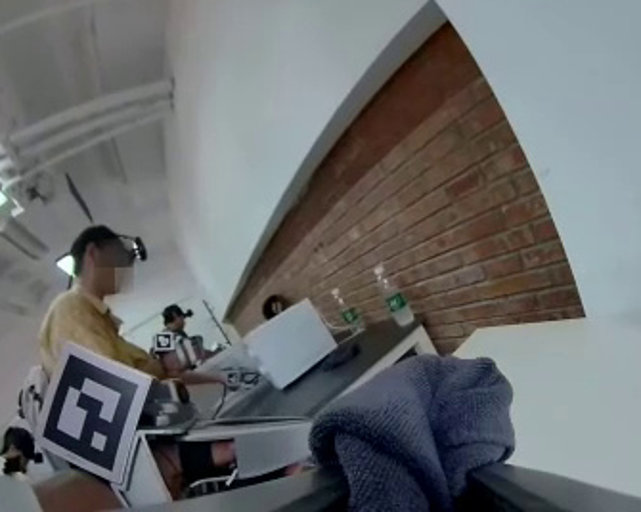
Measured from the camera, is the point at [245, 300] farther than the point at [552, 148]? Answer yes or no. yes
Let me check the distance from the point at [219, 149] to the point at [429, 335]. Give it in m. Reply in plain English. About 1.39m, straight-line.
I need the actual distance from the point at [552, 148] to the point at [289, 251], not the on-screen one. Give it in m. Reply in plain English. Straight line: 1.42m.
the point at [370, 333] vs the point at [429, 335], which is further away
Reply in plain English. That's the point at [370, 333].
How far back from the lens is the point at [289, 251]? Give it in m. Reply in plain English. The camera is 1.65m from the point at [289, 251].
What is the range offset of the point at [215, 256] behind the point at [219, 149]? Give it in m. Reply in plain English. 1.04m, approximately.
